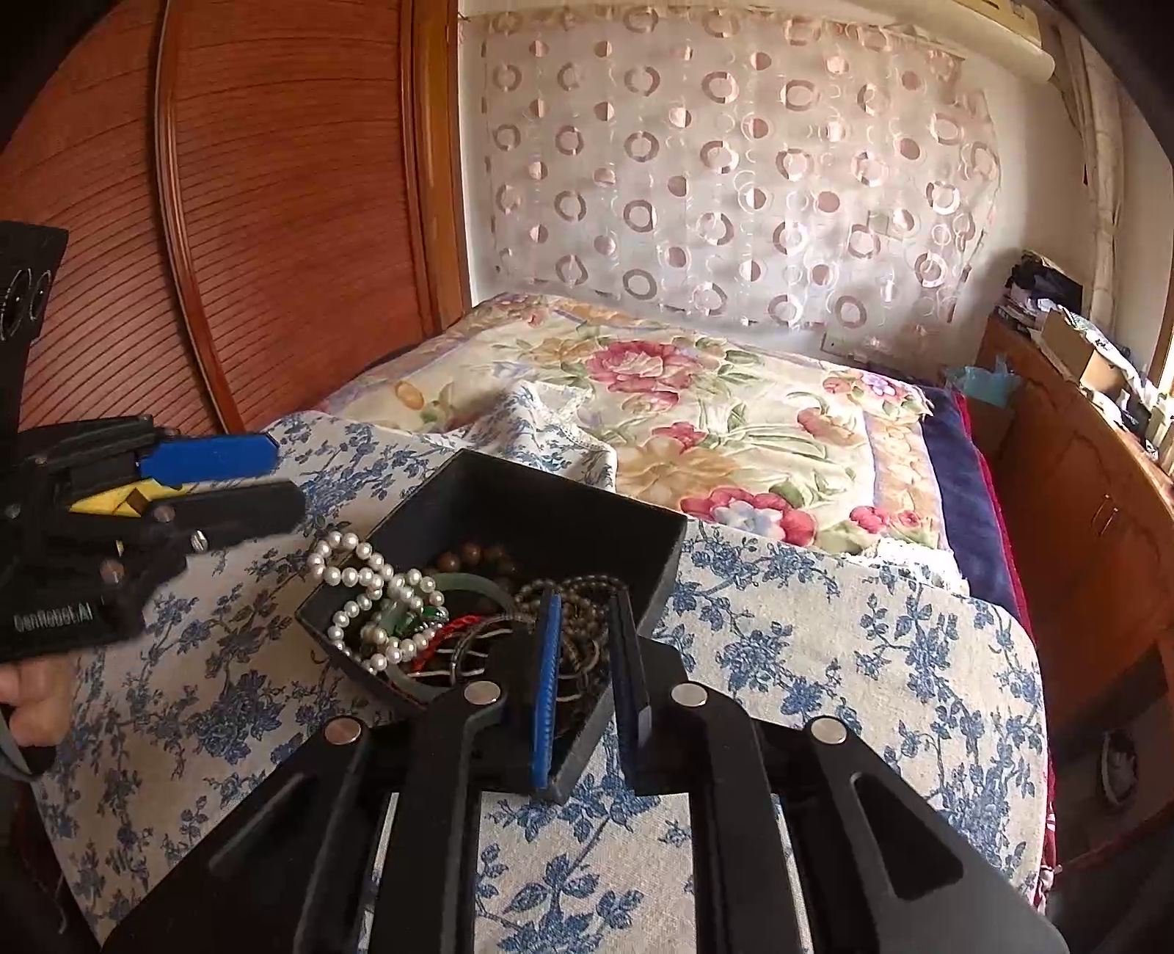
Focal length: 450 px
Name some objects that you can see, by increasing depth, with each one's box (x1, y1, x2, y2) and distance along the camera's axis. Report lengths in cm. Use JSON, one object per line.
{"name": "white pearl necklace", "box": [307, 531, 448, 673], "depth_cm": 19.5}
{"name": "green jade bangle", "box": [376, 572, 516, 704], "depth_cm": 19.7}
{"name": "black box", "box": [296, 450, 687, 803], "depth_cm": 23.1}
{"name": "floral blanket", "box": [320, 294, 947, 554], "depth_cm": 81.1}

